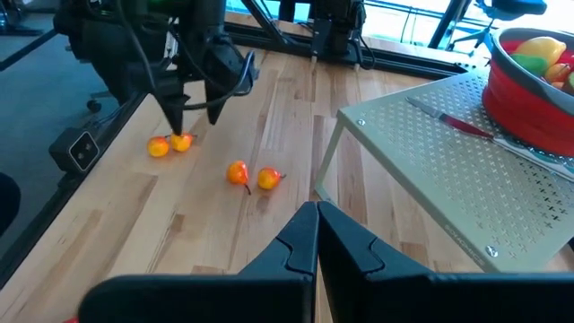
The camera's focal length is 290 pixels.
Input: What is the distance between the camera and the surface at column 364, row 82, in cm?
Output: 67.4 centimetres
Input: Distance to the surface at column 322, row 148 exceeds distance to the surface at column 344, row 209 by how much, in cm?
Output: 8.0 centimetres
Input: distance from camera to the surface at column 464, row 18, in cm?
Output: 294.2 centimetres
